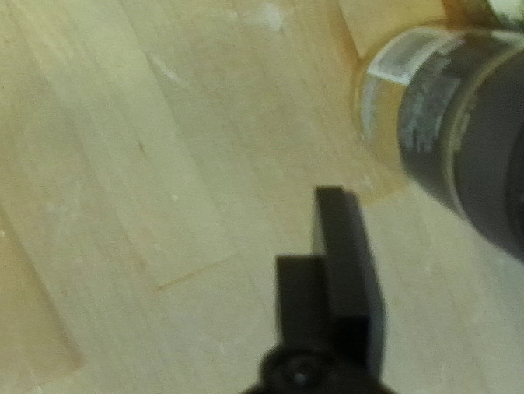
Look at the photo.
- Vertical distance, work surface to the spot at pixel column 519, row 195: 4 inches
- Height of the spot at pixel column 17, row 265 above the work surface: 0 inches
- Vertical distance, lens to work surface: 9 inches
